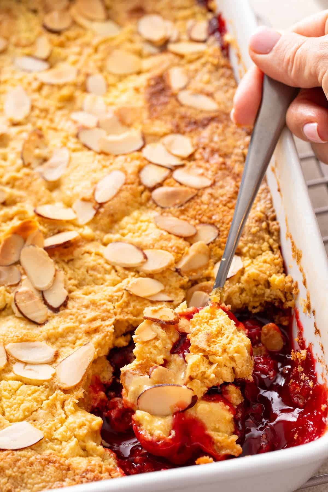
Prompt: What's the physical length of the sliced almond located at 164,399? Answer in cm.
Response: 2.0

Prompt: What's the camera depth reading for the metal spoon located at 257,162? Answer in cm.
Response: 32.5

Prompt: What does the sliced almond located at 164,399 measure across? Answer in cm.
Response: 1.1

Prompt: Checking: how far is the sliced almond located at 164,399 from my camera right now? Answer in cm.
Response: 28.6

